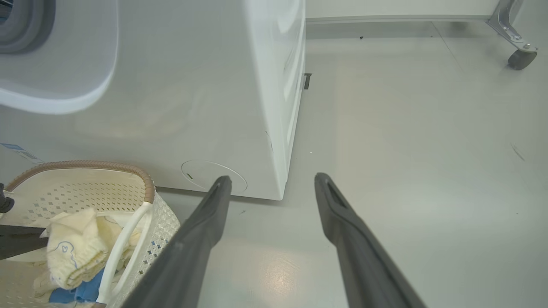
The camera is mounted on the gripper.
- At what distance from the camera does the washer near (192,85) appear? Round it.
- about 19 cm
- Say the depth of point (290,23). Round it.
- about 28 cm
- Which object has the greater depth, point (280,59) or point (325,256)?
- point (325,256)
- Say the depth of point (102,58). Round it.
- about 20 cm
